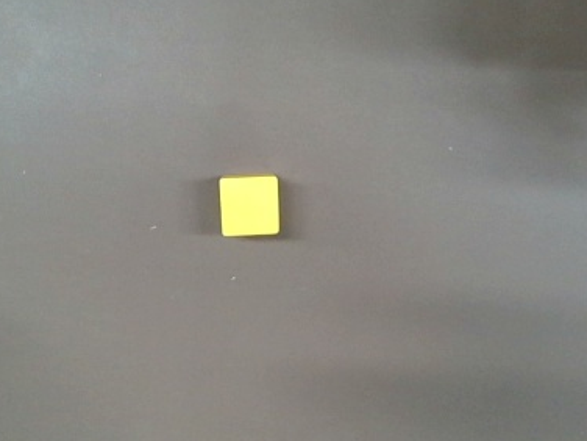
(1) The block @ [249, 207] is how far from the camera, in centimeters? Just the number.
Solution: 51.5
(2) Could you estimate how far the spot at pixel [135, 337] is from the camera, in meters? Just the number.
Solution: 0.577
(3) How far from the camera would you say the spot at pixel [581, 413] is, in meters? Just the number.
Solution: 0.618
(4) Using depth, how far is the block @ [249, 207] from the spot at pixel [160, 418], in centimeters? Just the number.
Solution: 24.3
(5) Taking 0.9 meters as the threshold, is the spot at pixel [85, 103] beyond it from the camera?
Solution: no
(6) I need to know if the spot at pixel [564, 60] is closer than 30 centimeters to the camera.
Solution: no
